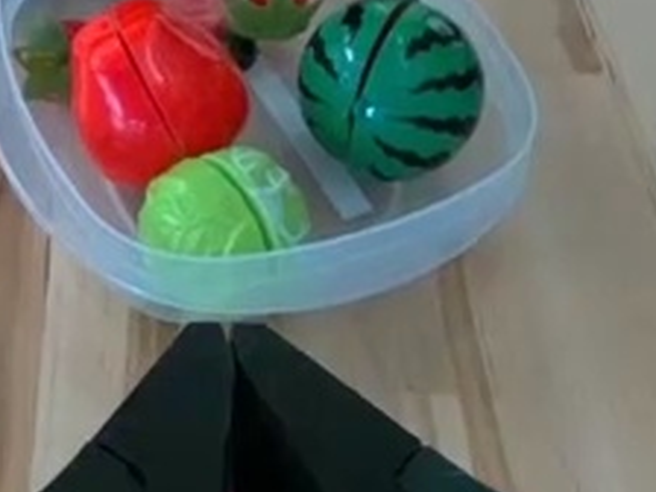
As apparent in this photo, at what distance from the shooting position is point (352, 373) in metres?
0.31

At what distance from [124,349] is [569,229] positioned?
167mm

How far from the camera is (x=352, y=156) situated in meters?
0.32

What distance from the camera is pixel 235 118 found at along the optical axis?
12.21 inches

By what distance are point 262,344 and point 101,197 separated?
245mm

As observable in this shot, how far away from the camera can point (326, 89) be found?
312mm

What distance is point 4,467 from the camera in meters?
0.27

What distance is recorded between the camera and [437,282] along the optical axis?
1.108 ft

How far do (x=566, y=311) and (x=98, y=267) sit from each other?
159 millimetres

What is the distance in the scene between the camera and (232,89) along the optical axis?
310 millimetres

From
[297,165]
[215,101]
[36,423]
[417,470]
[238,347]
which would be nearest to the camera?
[417,470]

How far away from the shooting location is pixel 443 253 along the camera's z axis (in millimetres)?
312

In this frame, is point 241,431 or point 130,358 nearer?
point 241,431

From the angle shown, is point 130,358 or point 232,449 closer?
point 232,449

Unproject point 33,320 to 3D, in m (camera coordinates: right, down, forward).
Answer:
(-0.096, 0.025, 0.300)

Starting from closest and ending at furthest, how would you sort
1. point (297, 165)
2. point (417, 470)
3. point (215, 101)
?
1. point (417, 470)
2. point (215, 101)
3. point (297, 165)

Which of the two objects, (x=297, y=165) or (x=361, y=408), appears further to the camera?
(x=297, y=165)

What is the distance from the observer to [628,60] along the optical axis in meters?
0.42

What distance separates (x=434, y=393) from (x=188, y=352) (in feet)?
0.74

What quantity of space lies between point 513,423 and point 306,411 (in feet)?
0.78

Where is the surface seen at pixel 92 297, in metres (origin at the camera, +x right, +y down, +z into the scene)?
(-0.079, 0.017, 0.309)

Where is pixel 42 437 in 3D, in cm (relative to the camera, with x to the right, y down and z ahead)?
(-8.6, 5.8, 27.7)
